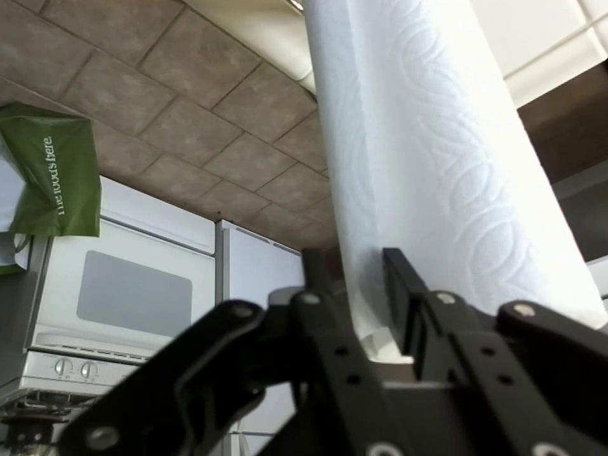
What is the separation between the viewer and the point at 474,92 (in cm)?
20.1

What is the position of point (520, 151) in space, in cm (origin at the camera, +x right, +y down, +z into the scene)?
(8.4, -3.0, 18.9)

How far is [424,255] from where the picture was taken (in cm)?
17.2

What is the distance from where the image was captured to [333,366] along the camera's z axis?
93 millimetres

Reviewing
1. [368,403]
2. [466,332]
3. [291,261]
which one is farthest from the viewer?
[291,261]

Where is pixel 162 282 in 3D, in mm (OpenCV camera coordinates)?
(-608, 232, 1950)

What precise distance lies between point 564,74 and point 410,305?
0.415 metres

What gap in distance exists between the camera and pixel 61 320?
155.0cm

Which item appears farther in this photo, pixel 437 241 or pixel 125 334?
pixel 125 334

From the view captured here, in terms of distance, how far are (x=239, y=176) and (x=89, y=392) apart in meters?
1.071

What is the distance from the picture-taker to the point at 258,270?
2.380m

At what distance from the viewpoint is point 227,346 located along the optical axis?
105 mm

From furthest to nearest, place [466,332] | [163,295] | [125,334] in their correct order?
[163,295]
[125,334]
[466,332]

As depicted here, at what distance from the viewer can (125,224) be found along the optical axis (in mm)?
1934

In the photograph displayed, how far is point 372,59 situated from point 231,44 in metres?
1.396

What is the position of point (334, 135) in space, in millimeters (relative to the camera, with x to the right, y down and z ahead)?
(13, -41, 210)

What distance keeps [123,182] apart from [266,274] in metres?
0.850

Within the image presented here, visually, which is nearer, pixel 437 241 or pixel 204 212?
pixel 437 241

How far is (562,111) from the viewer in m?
1.991

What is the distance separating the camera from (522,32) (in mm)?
414

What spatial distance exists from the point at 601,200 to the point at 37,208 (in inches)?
89.32

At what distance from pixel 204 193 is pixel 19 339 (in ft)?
3.241

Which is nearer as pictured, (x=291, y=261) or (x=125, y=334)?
(x=125, y=334)
